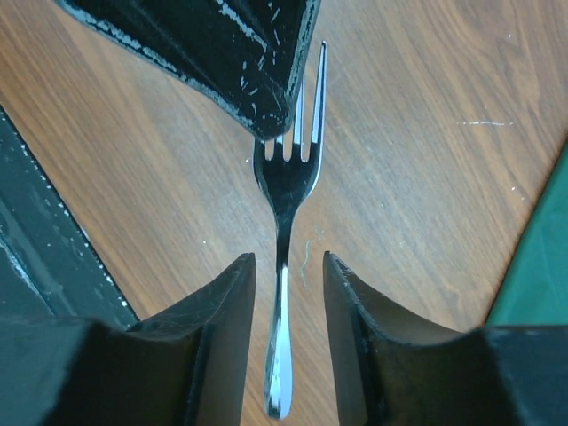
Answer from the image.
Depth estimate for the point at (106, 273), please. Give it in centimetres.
30.5
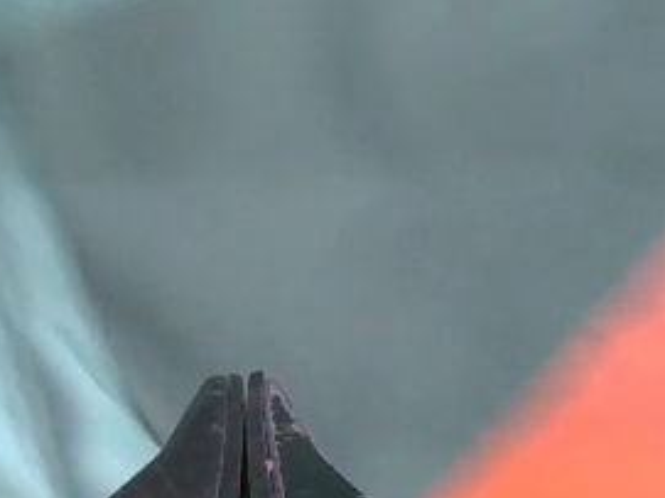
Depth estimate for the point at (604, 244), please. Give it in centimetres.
21.3
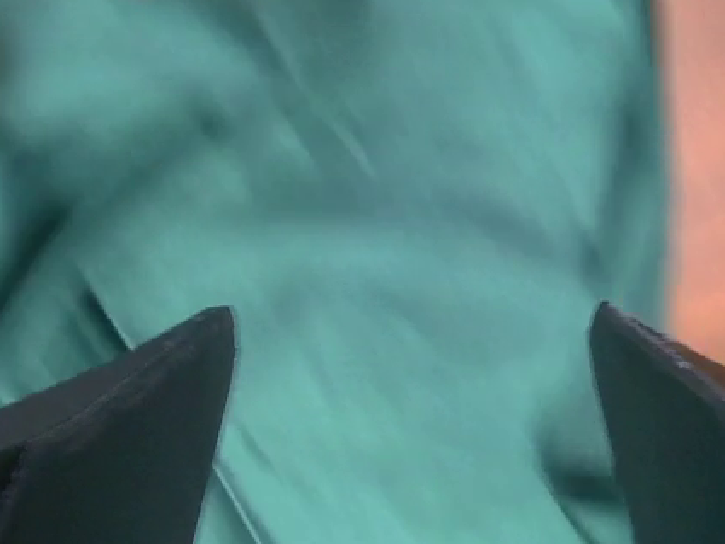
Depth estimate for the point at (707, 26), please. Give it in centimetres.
23.2
